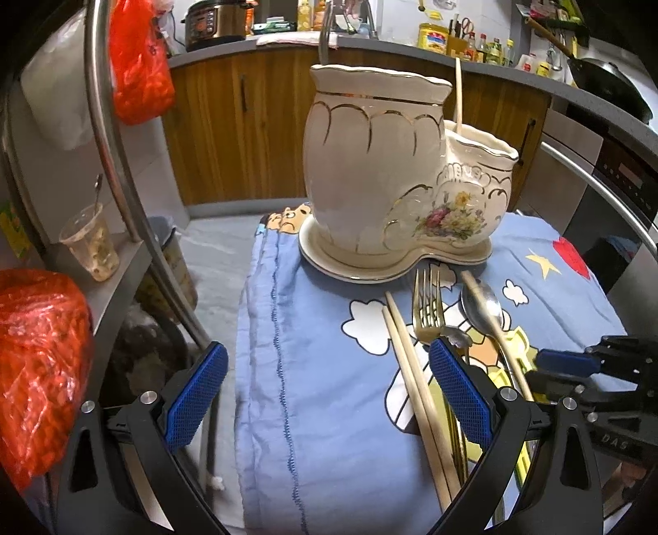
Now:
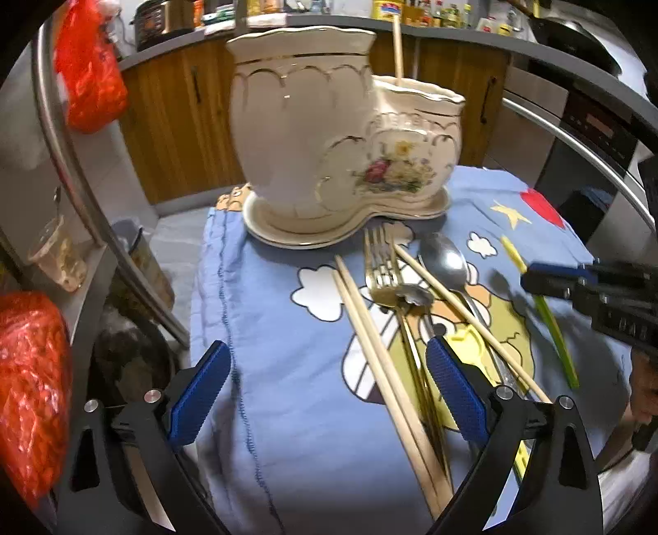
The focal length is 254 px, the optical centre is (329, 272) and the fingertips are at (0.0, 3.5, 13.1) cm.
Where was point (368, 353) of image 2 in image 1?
[410, 387]
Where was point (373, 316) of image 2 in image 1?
[418, 353]
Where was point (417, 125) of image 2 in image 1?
[477, 177]
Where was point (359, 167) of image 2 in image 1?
[423, 213]
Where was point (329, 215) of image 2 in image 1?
[386, 253]
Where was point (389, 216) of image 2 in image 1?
[437, 258]
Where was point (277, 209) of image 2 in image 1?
[339, 242]
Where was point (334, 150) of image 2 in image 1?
[407, 197]
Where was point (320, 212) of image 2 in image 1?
[379, 250]
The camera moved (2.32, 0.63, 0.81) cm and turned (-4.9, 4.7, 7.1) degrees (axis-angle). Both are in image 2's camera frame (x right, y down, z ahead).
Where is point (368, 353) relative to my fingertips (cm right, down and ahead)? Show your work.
Same point in image 1: (410, 387)
Lens distortion: too large to triangulate
Depth ≈ 14.1 cm
Right of the camera ≈ 2.2 cm
Down from the camera ≈ 4.7 cm
Offset = (right, down, depth) − fingertips = (2.2, 4.7, 14.1) − (0.0, 3.5, 13.1) = (2.2, 1.2, 1.0) cm
Between the fingers? maybe
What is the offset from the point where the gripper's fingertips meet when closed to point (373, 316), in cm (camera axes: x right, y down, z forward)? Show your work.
Same point in image 1: (418, 353)
Lens distortion: too large to triangulate
Depth ≈ 15.7 cm
Right of the camera = (x − centre x) × depth / focal length = (373 − 329) × 15.7 / 254 = 2.7 cm
Down from the camera = (y − centre y) × depth / focal length = (316 − 272) × 15.7 / 254 = 2.7 cm
Offset = (right, down, depth) − fingertips = (2.7, 2.7, 15.7) − (0.0, 3.5, 13.1) = (2.7, -0.8, 2.6) cm
Between the fingers? no
